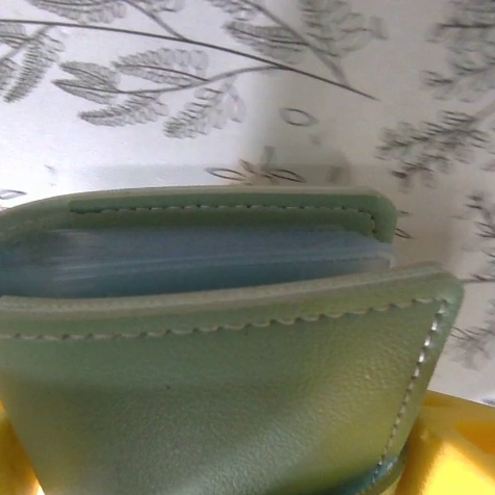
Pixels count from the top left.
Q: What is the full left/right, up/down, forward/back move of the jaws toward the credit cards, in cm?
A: Left 0.5 cm, then up 4.0 cm, then back 0.7 cm.
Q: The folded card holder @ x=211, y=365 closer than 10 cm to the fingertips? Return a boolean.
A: True
